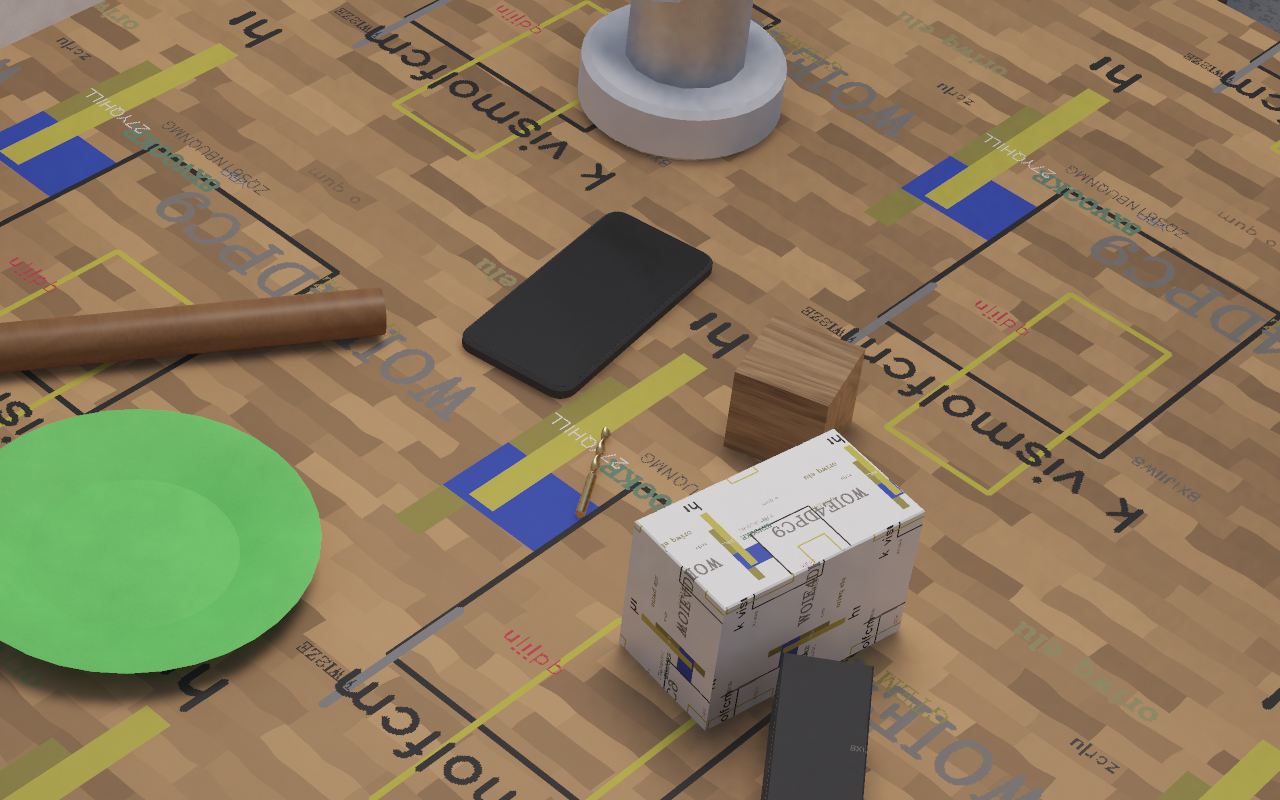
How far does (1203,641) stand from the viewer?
4.607 feet

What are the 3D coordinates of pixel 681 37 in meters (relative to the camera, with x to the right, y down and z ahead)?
(0.023, -0.202, 1.622)

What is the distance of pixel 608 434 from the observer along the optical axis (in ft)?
4.818

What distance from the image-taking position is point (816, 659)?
1.305 meters

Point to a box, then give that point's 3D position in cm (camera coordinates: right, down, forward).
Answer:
[768,575], at (5.7, 7.8, 129.5)

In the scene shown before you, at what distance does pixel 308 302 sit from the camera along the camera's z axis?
4.886 feet

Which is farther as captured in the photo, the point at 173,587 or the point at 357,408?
the point at 357,408

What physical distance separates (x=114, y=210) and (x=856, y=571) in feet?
1.596

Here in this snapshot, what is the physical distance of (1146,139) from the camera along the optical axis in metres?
1.709

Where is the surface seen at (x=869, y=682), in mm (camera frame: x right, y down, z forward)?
(102, 126, 1298)

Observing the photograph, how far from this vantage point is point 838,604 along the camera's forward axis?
1.338 m

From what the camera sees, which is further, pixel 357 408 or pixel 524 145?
pixel 524 145

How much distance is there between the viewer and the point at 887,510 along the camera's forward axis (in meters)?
1.334

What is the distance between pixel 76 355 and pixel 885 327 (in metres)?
0.426

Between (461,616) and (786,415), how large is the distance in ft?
0.648

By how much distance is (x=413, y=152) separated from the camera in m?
1.633

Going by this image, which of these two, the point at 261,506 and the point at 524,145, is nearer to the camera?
the point at 261,506

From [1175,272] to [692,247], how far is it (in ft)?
0.892
